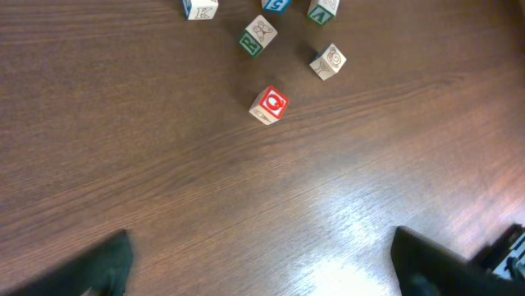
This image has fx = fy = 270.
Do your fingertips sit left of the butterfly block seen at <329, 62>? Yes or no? Yes.
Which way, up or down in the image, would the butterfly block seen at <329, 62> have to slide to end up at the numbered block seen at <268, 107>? Down.
